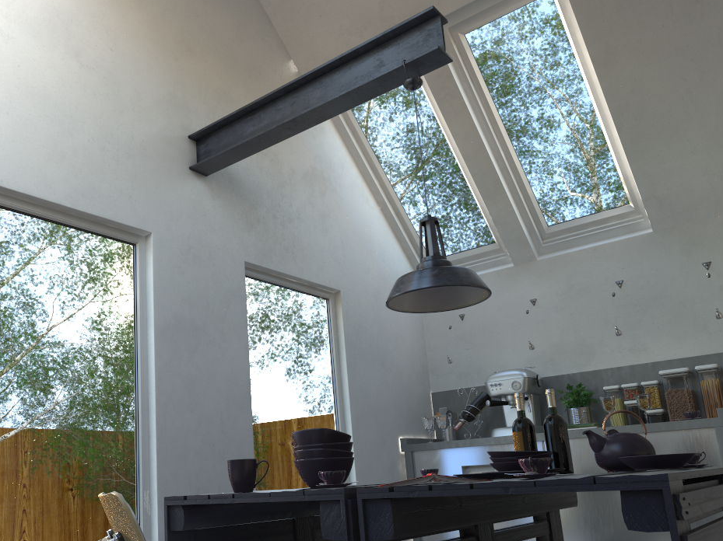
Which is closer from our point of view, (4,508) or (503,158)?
(4,508)

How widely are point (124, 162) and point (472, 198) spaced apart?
9.32ft

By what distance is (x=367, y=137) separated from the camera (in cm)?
540

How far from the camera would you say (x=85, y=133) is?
3282mm

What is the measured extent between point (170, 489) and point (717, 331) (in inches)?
139

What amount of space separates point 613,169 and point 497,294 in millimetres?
1203

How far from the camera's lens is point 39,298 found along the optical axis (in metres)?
2.93

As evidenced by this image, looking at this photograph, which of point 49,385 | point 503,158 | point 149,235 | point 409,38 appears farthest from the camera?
point 503,158

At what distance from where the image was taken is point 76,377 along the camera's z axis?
2.99 m

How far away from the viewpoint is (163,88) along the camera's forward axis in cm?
383

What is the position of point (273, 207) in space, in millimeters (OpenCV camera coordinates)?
(-566, -402, 4407)

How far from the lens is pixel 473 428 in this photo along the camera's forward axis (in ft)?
17.4

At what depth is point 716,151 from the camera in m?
4.50

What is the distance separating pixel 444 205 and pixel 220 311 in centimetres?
239

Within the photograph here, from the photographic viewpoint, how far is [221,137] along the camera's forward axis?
3821 mm

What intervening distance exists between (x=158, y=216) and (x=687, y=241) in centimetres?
343

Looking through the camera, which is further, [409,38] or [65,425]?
[409,38]

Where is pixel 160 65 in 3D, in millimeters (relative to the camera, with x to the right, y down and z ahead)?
(-1120, -1152, 3850)

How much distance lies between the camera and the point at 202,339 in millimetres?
3589

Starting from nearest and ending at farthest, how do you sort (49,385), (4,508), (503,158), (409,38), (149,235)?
(4,508)
(49,385)
(409,38)
(149,235)
(503,158)

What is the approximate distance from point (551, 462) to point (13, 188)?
2463mm

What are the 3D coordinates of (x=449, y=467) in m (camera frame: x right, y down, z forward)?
(0.60, 1.38, 4.77)

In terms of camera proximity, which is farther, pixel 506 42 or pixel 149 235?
pixel 506 42
